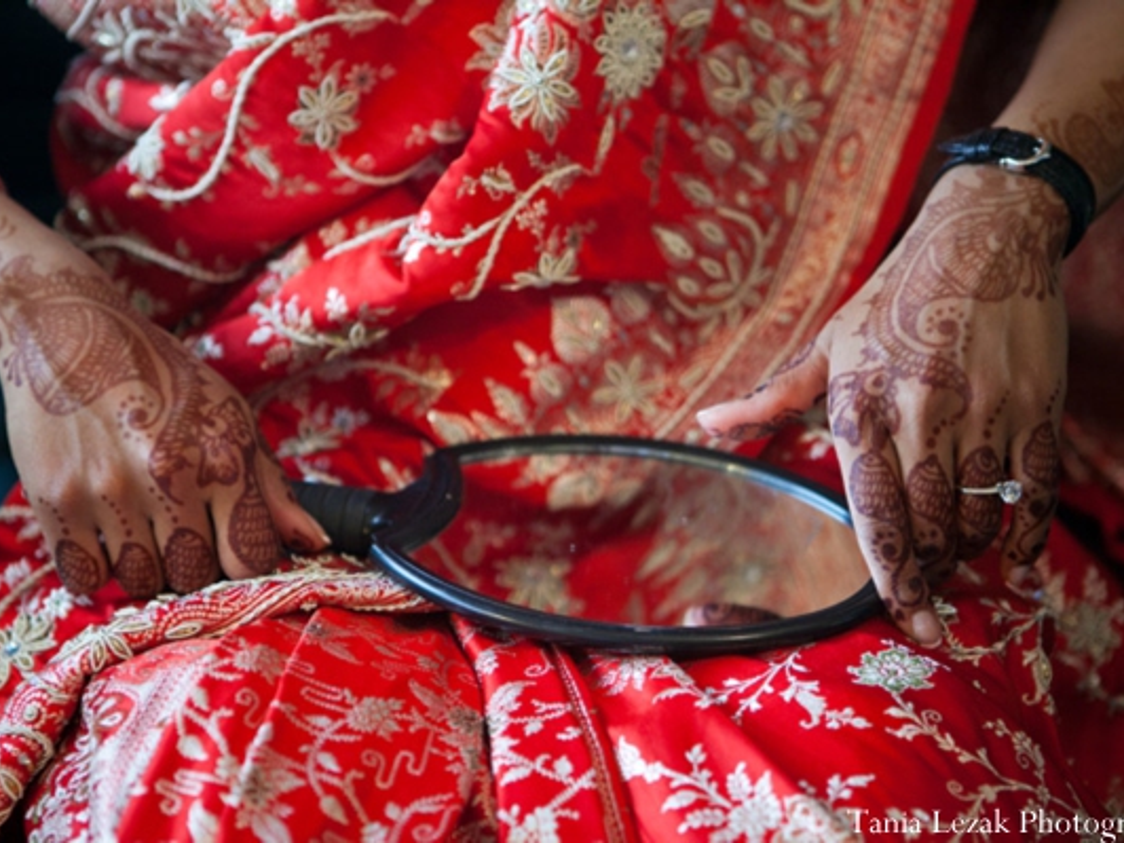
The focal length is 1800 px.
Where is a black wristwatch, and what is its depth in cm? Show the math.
Pixel: (1029, 163)
Edges: (956, 138), (1093, 203)
Apparent size = sqrt((1093 - 956)**2 + (203 - 138)**2) = 152 px
Real size ~ 5.5 cm
Depth = focal length * real size / apparent size = 1800 * 5.5 / 152 = 65.1 cm
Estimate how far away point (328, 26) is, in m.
0.636
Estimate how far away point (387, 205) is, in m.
0.674
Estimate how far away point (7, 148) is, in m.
0.825
